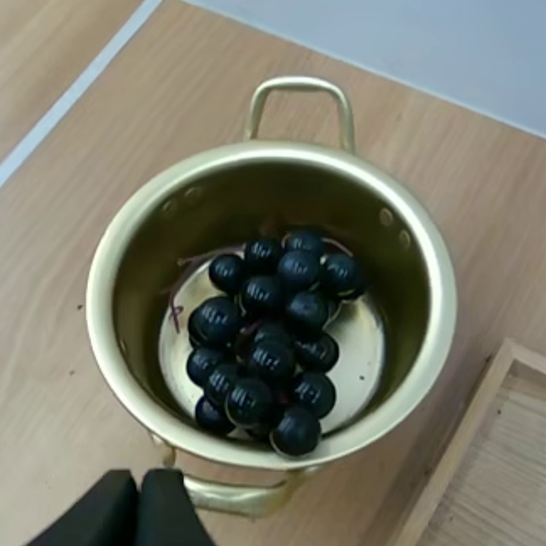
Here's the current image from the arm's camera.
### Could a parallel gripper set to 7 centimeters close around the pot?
No

